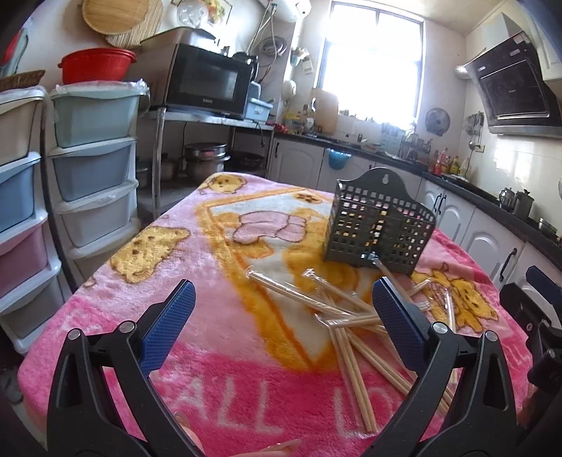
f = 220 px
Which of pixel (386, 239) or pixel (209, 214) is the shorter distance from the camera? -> Pixel (386, 239).
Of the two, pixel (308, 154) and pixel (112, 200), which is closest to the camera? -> Pixel (112, 200).
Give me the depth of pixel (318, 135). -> Roughly 81.1 inches.
